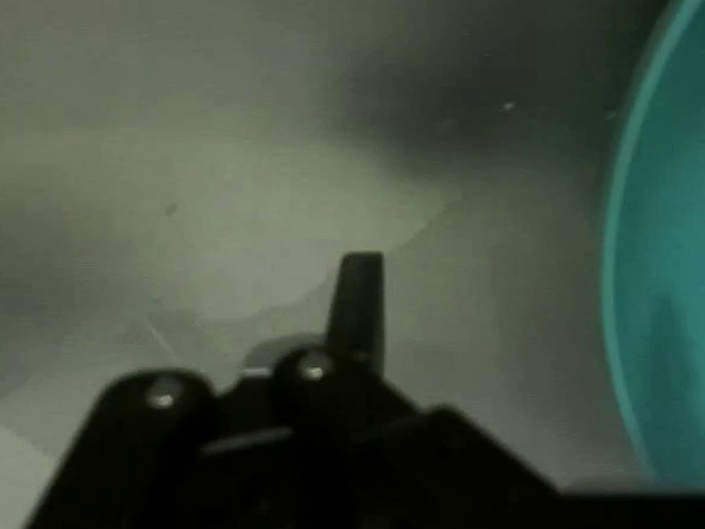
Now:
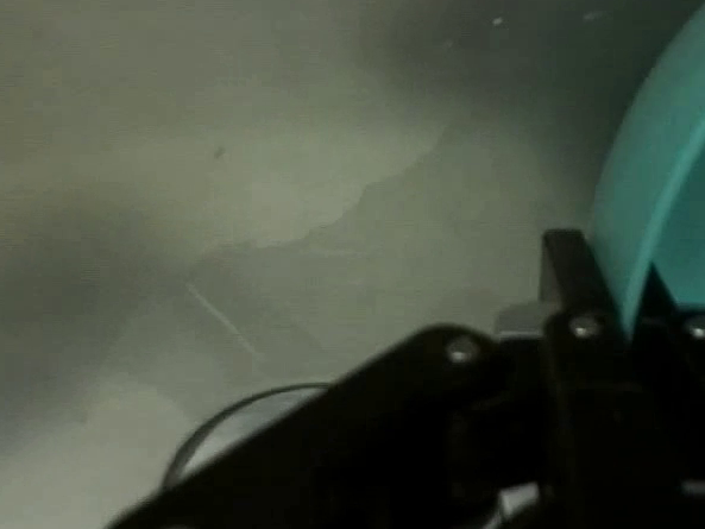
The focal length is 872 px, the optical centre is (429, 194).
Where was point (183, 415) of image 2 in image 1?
hidden
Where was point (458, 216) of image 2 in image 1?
[432, 311]
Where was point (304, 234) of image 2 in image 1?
[254, 311]
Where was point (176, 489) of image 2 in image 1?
on the gripper
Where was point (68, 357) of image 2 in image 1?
out of view
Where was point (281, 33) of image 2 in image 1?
[255, 84]
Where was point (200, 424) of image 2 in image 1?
hidden
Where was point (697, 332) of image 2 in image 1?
on the gripper
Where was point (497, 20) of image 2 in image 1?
[503, 99]
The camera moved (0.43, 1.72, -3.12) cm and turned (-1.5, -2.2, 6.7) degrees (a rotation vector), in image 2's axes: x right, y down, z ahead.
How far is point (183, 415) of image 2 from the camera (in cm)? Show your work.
In image 1: hidden, so can't triangulate
Depth ≈ 28.1 cm
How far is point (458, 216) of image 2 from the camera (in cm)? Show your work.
In image 1: (432, 311)
Lens distortion: small
Without the rotation = (432, 311) rotated by (1.5, 2.2, -6.7) degrees = (478, 285)
Disparity in y = 285 - 216 = 69 px
Pixels from centre = 285 - 194 = 91 px
Depth = (focal length * move down - pixels from centre * move ahead) / disparity = (872 * 1.72 - 91 * (-3.12)) / 69 = (1499.84 - (-283.92)) / 69 = 1783.76 / 69 = 25.9 cm
